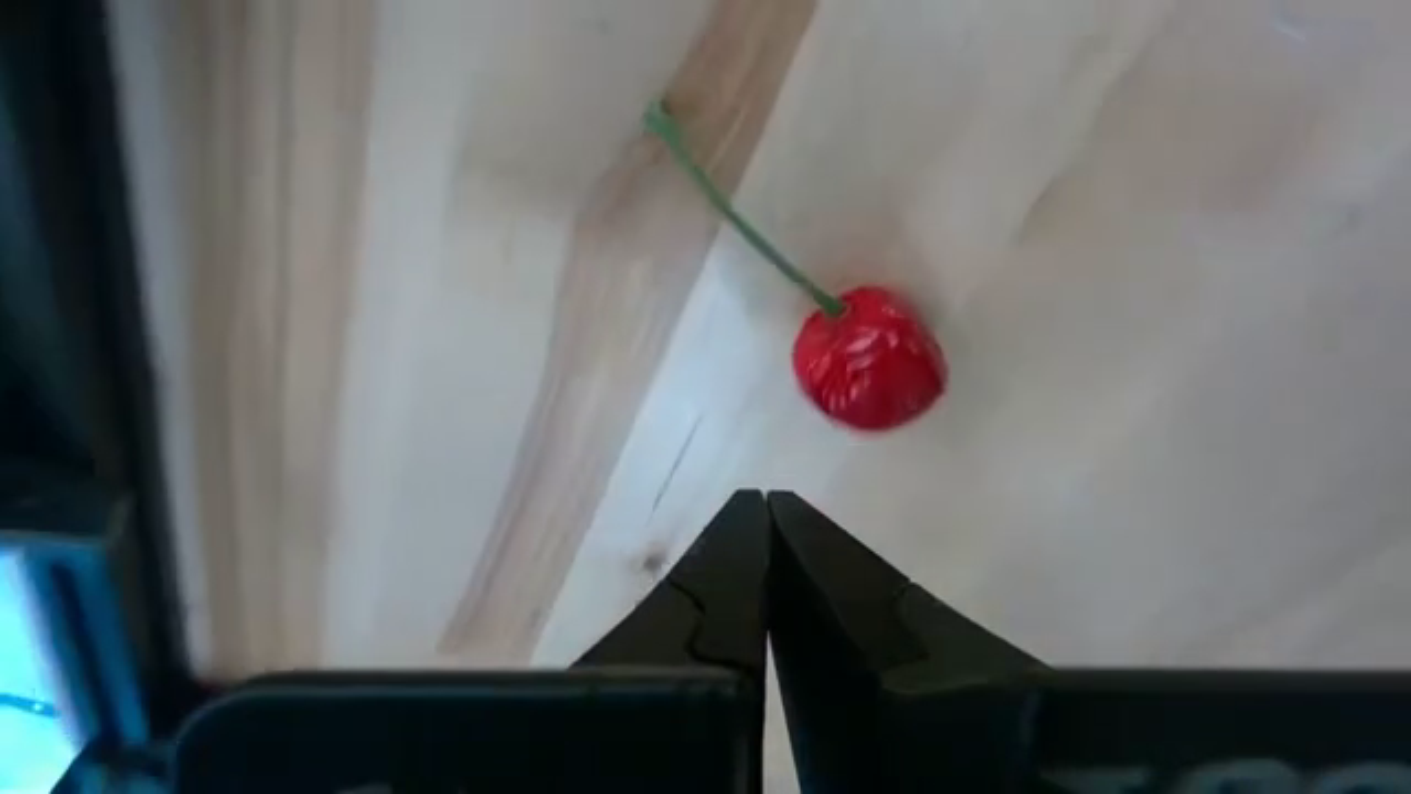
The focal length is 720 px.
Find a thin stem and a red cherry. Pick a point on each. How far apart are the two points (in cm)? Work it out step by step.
Thin stem: at (664, 129), depth ≈ 11.0 cm
Red cherry: at (869, 360), depth ≈ 11.9 cm
Gap in the image plane ≈ 4.9 cm
Depth gap = 11.9 − 11.0 = 0.9 cm
Total distance = √(gap in the image plane² + depth gap²) = √(4.9² + 0.9²) = 5.0 cm
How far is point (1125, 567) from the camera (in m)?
0.161
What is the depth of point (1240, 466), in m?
0.144
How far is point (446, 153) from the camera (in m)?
0.116
